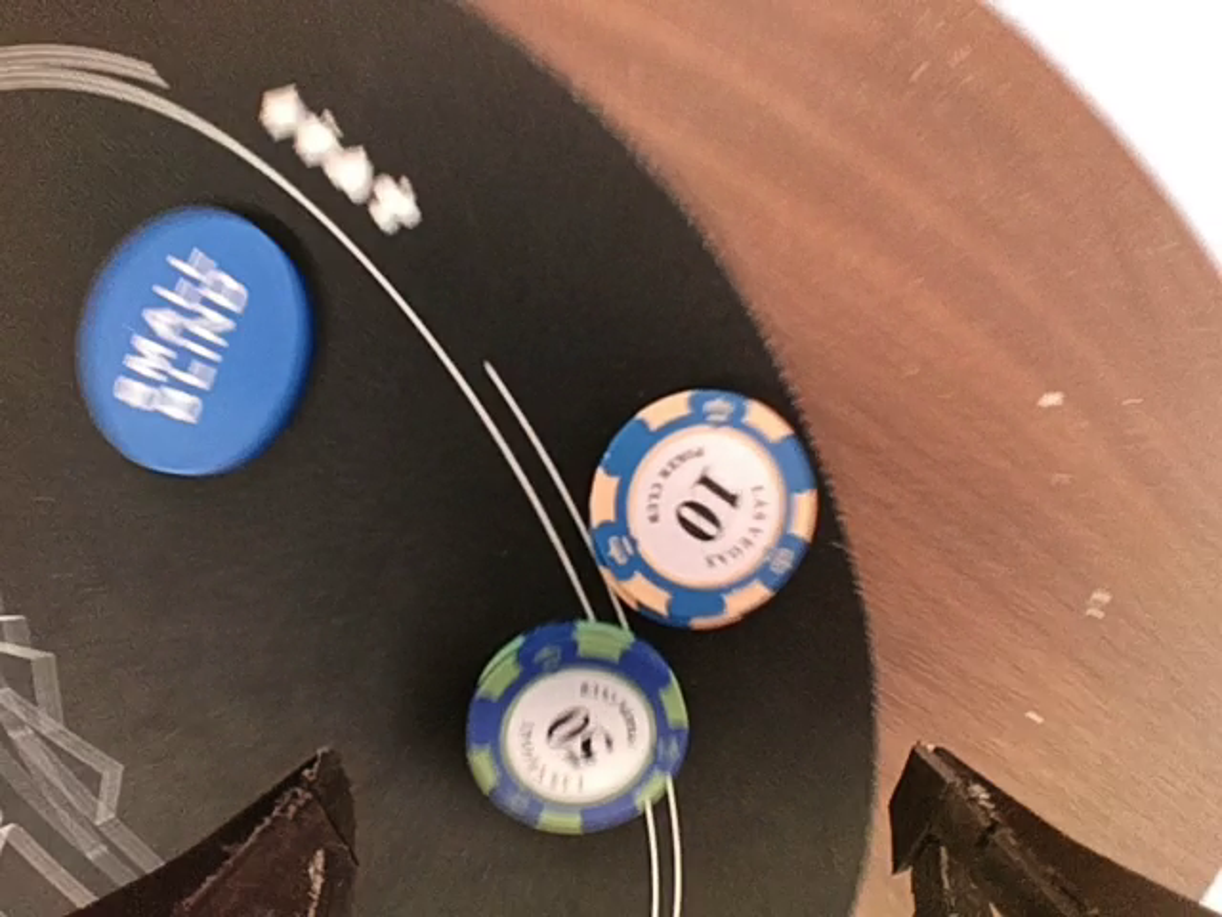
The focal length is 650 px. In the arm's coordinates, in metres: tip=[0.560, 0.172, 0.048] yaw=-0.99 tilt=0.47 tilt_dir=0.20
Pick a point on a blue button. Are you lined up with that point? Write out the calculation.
Blue button: pixel (197, 325)
Spot straight below the gripper: (614, 759)
Offset right in the picture ≈ -0.074 m
Offset up in the picture ≈ 0.080 m
Picture right, in the arm's axes = (cos(yaw), sin(yaw)) = (cos(-0.99), sin(-0.99)) = (0.549, -0.836)
Picture up, in the arm's axes = (-sin(yaw), cos(yaw)) = (0.836, 0.549)
Move = offset right * picture right + offset up * picture up = -0.074 * (0.549, -0.836) + 0.080 * (0.836, 0.549) = (0.026, 0.106) m
Target = tip + move = (0.560, 0.172) + (0.026, 0.106) = (0.586, 0.278) m
Distance to move = sqrt(0.026^2 + 0.106^2) = 0.109 m
Lined up (within 0.02 m)? 0.109 >= 0.02, so no
